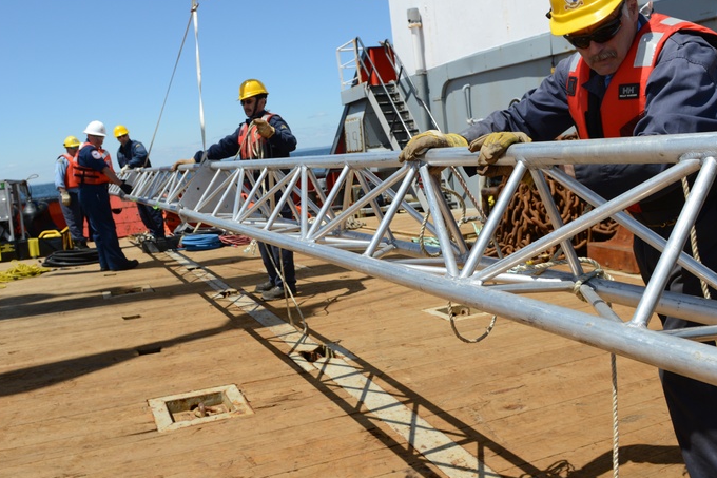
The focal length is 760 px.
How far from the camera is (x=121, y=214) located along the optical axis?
16.6 meters

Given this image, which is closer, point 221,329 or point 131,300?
point 221,329

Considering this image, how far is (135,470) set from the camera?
12.1 ft

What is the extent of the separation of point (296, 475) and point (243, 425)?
0.74m

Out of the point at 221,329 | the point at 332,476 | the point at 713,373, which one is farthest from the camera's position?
the point at 221,329

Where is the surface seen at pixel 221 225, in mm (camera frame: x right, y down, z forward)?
(-964, -98, 5353)

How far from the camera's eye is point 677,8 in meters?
8.11

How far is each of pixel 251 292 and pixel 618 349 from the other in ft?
20.8

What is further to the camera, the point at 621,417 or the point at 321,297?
the point at 321,297

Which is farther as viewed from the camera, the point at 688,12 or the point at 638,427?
the point at 688,12

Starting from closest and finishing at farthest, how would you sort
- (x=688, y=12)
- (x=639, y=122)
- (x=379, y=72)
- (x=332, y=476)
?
(x=639, y=122) → (x=332, y=476) → (x=688, y=12) → (x=379, y=72)

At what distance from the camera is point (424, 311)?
21.3 feet

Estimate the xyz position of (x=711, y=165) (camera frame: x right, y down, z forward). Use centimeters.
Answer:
(85, -18, 181)

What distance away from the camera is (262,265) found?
32.1 feet

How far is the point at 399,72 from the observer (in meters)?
14.8

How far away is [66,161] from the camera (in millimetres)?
11734

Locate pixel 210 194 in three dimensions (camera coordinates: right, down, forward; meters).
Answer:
(-1.25, -0.37, 6.37)

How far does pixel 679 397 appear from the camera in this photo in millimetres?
2635

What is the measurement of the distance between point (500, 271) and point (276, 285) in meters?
5.27

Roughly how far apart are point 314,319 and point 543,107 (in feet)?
12.5

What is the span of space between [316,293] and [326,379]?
2.76 m

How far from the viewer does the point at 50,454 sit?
396 centimetres

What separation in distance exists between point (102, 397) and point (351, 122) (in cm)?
1153
